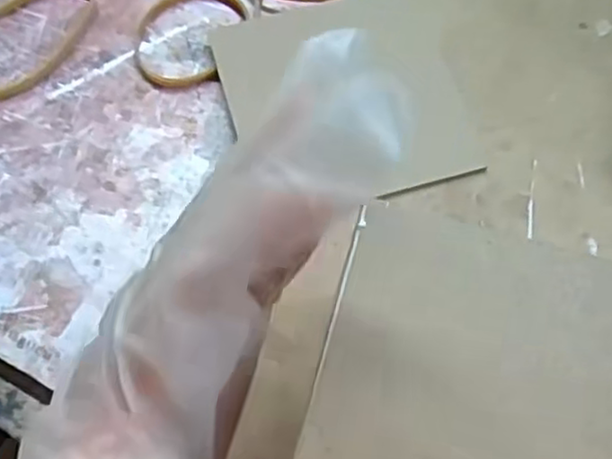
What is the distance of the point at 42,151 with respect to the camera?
1.067 feet

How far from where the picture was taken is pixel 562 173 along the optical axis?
328 millimetres

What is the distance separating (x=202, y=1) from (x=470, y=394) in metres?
0.26

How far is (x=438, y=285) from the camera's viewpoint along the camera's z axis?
192 millimetres

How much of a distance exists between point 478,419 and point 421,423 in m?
0.01

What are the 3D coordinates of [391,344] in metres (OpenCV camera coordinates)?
(0.022, 0.030, 0.186)

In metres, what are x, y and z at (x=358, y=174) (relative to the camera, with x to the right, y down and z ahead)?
(0.011, -0.012, 0.150)

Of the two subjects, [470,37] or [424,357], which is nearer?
[424,357]

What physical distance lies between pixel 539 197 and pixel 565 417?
162mm

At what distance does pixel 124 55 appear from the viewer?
13.52 inches

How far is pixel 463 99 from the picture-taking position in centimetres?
33.6

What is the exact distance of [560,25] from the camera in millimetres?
356

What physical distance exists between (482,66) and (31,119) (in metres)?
0.22

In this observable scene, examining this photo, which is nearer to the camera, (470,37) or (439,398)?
(439,398)

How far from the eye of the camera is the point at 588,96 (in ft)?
1.13

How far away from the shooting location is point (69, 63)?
342mm

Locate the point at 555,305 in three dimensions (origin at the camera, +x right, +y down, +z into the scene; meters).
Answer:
(0.066, 0.020, 0.190)

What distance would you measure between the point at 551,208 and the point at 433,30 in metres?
0.10

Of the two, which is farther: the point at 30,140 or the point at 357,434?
the point at 30,140

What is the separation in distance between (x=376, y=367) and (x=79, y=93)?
0.733 feet

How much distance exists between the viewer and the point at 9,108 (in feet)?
1.09
